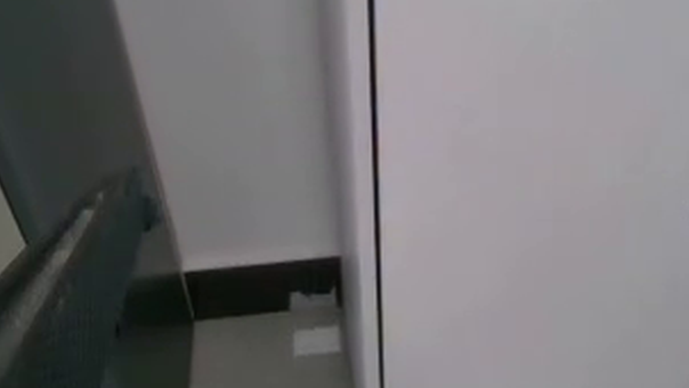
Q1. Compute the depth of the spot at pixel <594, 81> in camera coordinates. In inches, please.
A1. 13.8 inches

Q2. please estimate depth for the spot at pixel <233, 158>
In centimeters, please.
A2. 68.3 centimeters

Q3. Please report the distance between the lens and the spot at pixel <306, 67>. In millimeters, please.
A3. 632 millimeters

